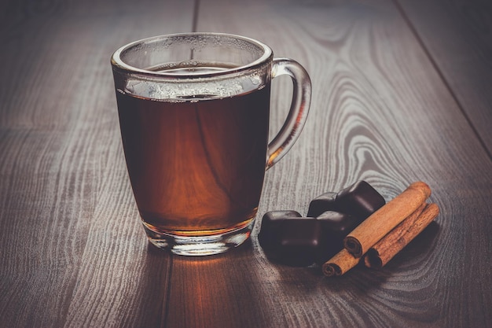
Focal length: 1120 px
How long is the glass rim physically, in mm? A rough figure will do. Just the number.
79
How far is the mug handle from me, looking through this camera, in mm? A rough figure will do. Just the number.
599
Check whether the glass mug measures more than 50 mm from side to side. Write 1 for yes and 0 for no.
1
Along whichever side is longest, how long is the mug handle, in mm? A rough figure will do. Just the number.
58
